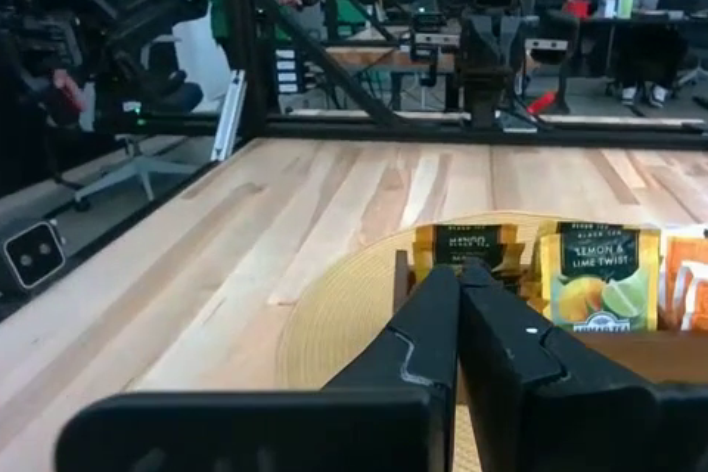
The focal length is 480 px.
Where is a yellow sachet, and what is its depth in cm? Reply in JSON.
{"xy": [599, 266], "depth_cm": 26.5}
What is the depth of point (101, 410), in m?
0.035
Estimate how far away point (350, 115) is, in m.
0.814
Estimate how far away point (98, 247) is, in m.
0.455
